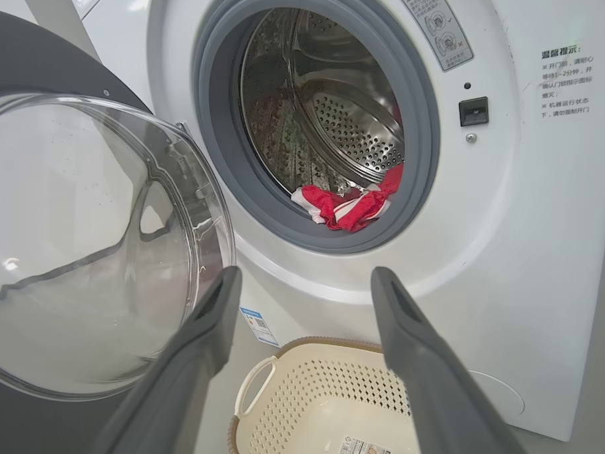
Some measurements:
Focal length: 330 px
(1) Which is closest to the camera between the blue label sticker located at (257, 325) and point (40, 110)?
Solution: point (40, 110)
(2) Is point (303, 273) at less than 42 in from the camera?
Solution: yep
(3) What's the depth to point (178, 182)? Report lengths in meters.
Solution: 0.327 m
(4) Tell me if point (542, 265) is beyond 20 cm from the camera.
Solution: yep
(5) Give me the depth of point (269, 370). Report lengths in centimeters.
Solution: 53.0 cm
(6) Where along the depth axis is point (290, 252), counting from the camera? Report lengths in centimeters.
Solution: 48.8 cm
